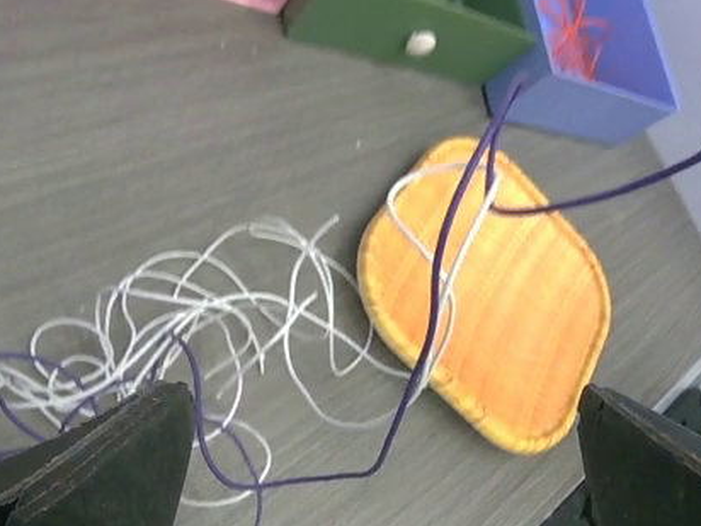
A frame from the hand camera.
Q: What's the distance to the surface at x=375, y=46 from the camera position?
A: 49.2 cm.
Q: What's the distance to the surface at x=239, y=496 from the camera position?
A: 34.0 cm.
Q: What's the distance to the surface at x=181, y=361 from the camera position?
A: 35.2 cm.
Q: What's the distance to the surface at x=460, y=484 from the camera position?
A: 41.2 cm.
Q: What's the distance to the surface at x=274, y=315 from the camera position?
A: 38.9 cm.
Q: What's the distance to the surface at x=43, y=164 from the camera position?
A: 35.4 cm.
